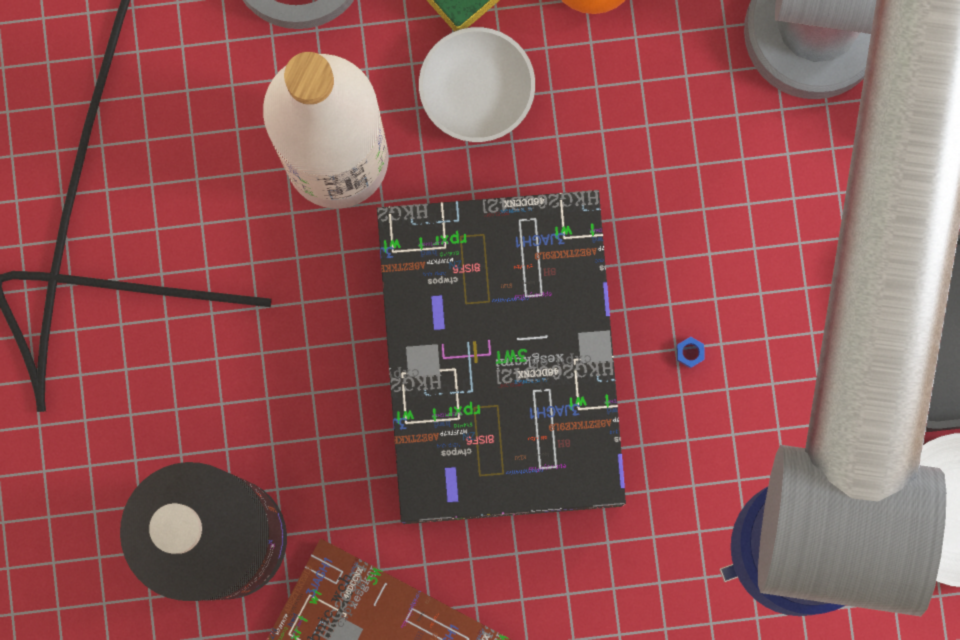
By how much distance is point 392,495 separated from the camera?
185.3 centimetres

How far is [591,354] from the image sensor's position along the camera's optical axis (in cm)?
179.8

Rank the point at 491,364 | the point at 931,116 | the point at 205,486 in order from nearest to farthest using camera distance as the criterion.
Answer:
the point at 931,116
the point at 205,486
the point at 491,364

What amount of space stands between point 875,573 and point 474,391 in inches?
21.21

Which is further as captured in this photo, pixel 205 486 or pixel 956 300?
pixel 956 300

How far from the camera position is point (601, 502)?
1787 millimetres

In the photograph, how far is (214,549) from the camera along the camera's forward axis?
158.0cm

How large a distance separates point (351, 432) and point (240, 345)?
103mm

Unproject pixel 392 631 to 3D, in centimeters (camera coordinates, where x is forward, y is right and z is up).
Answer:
(183.3, -6.3, -22.3)

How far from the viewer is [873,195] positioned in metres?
1.281

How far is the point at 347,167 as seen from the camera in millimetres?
1717

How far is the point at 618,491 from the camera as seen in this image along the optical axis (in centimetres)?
178.8

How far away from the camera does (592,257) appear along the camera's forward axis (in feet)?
5.922

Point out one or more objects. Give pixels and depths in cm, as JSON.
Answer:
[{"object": "nut", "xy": [696, 345], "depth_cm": 185.5}]

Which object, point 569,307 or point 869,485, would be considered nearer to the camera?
point 869,485

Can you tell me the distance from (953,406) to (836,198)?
17.4 cm

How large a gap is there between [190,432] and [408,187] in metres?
0.240

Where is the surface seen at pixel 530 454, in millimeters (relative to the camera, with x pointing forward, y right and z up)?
(1791, 35, -94)
